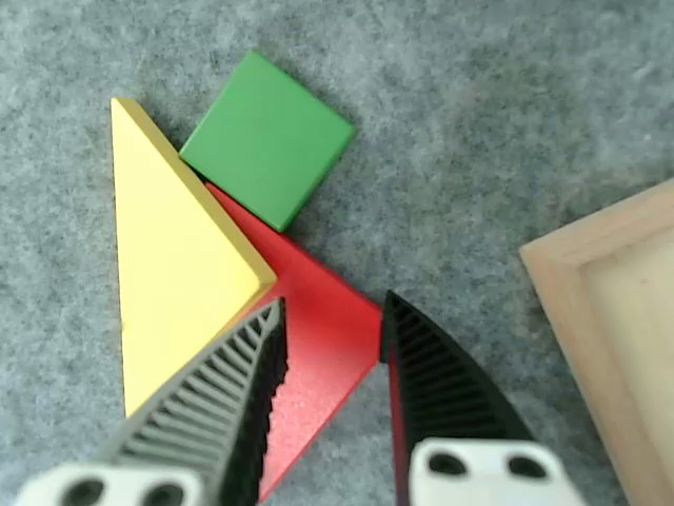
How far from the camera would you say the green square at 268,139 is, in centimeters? ~12.8 cm
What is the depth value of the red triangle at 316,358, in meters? ~0.133 m
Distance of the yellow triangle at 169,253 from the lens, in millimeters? ~129 mm
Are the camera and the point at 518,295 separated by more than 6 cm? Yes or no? yes
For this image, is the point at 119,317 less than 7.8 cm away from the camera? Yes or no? no
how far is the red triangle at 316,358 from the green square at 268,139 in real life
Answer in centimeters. ~6.2 cm
